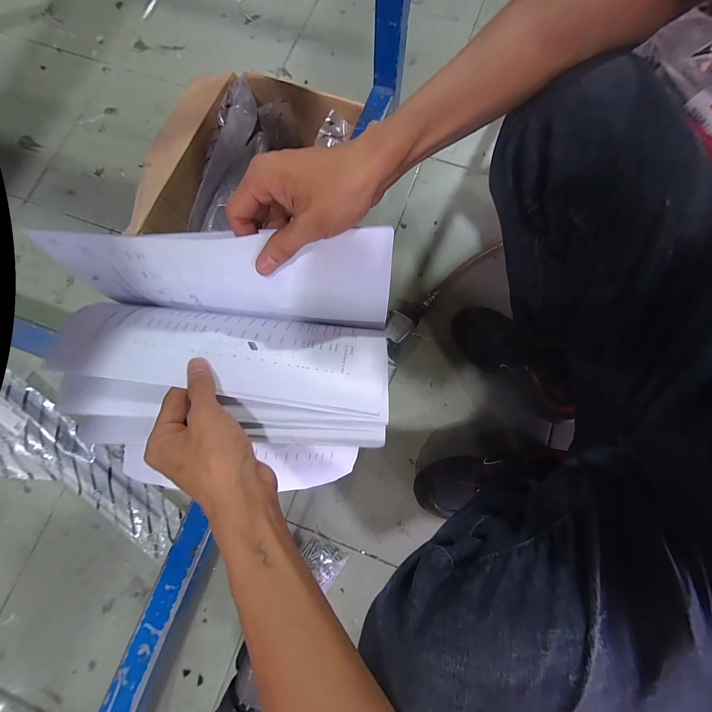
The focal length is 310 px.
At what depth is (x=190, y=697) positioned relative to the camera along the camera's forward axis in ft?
1.574

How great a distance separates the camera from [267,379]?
0.273 m

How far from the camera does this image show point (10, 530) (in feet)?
1.742

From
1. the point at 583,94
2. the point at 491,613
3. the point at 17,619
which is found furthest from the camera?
the point at 17,619

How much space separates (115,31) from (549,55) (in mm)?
1082

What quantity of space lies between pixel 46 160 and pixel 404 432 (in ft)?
3.205

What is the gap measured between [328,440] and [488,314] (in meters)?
0.417

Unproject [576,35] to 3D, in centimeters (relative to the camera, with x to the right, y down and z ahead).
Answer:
(13.7, -20.0, 19.0)

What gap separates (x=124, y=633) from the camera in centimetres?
49.7

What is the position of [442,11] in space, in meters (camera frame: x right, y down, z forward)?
(0.211, -0.838, 0.744)

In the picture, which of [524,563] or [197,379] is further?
[197,379]

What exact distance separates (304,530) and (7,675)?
1.664ft

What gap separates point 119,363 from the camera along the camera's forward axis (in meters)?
0.264

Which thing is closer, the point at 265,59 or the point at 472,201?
the point at 472,201

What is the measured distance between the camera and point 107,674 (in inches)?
18.96

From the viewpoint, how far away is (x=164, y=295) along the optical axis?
30.2 centimetres

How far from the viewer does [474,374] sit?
22.97 inches

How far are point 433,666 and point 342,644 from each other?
48 millimetres

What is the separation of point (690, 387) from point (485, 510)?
228 mm

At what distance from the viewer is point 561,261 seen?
10.77 inches

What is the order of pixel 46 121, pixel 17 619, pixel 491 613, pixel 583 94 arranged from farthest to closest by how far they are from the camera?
pixel 46 121 → pixel 17 619 → pixel 583 94 → pixel 491 613

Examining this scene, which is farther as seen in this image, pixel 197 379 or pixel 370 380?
pixel 370 380

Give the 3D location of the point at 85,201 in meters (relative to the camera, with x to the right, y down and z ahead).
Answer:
(-0.592, -0.338, 0.669)
